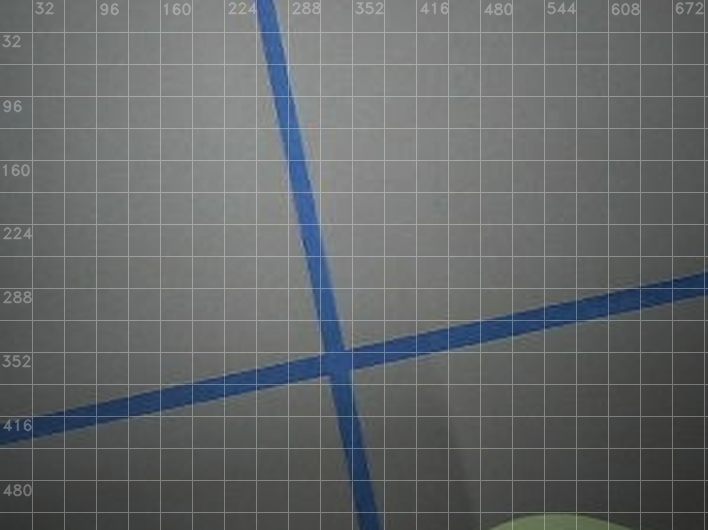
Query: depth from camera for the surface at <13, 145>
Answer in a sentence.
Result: It's roughly 56.6 cm from the lens.
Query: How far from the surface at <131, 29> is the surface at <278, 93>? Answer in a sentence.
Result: It's about 8.8 cm.
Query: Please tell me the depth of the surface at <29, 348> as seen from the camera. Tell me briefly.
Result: 54.4 cm or so.
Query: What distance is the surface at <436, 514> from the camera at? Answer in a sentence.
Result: The surface at <436, 514> sits about 49.8 cm away.
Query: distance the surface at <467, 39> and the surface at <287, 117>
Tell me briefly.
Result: Looks like 9.6 cm.
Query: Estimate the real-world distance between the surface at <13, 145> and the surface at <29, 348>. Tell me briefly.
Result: Around 10.7 cm, point to point.
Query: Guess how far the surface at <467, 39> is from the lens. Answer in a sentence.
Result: It's about 53.4 cm away.
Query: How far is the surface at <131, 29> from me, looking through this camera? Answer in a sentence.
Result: The camera is 56.5 cm from the surface at <131, 29>.
